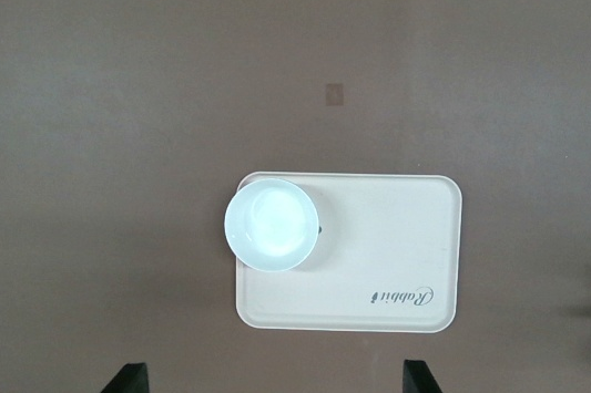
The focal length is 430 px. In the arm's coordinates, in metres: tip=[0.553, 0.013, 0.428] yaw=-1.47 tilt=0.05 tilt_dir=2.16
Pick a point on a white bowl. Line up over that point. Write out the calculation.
White bowl: pixel (271, 216)
Going straight down, the gripper lands at: (310, 221)
Gap right in the picture ≈ -0.053 m
Gap up in the picture ≈ 0.004 m
Picture right, in the arm's axes = (cos(yaw), sin(yaw)) = (cos(-1.47), sin(-1.47)) = (0.101, -0.995)
Picture up, in the arm's axes = (-sin(yaw), cos(yaw)) = (0.995, 0.101)
Move = gap right * picture right + gap up * picture up = -0.053 * (0.101, -0.995) + 0.004 * (0.995, 0.101) = (-0.001, 0.053) m
Goal = tip + move = (0.553, 0.013) + (-0.001, 0.053) = (0.552, 0.066) m
Distance to move = sqrt((-0.001)^2 + 0.053^2) = 0.053 m
Lined up to begin with (within 0.02 m)? 0.053 >= 0.02, so no
